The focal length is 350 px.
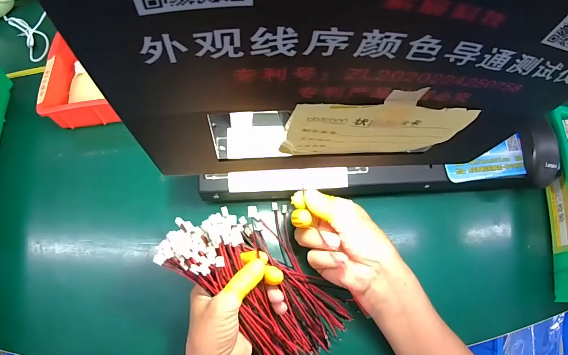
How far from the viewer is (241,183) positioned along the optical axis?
12.59 inches

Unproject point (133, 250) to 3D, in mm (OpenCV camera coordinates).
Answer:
(-164, 79, 346)

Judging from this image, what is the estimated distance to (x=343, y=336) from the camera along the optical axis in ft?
1.110

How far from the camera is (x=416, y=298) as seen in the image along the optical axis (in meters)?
0.290

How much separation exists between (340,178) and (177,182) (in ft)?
0.596

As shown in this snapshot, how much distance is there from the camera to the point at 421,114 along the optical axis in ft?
0.372

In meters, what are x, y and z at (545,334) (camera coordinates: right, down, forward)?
(0.861, 0.492, 0.783)

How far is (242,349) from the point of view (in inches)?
11.05

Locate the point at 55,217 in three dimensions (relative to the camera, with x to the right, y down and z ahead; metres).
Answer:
(-0.274, 0.047, 0.347)

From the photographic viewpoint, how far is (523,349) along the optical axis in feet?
2.301

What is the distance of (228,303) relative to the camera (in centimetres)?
26.6

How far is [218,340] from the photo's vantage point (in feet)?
0.839

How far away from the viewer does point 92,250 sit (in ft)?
1.110

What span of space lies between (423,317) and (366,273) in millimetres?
76
